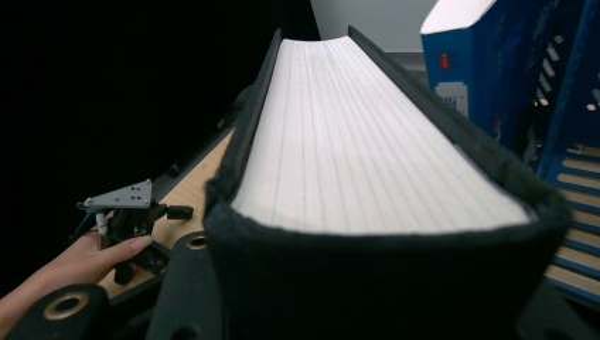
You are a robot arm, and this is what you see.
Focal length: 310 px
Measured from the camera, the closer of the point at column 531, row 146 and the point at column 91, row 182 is the point at column 531, row 146.
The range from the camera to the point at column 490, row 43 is 19.1 cm.
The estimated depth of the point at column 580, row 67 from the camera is 30.2 cm.
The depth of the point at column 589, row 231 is 29.5 cm.
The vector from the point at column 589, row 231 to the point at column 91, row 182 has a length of 157.8 cm.
